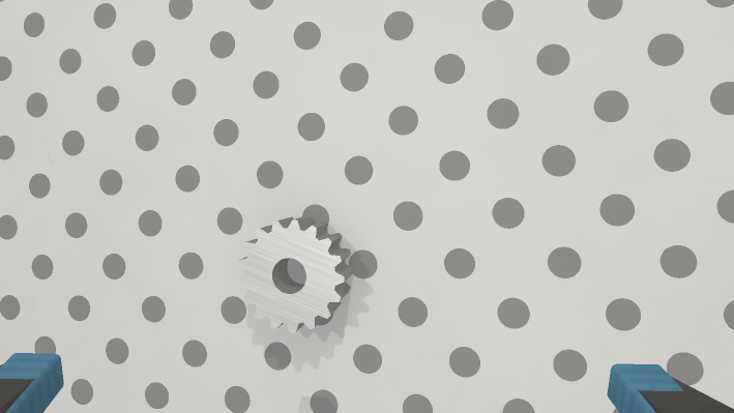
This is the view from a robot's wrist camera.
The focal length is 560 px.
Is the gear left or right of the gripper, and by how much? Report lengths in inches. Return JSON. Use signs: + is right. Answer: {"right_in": -0.7}
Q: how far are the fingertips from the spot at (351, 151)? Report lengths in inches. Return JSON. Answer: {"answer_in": 3.3}
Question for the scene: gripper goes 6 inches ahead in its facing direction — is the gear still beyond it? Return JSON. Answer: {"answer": false}
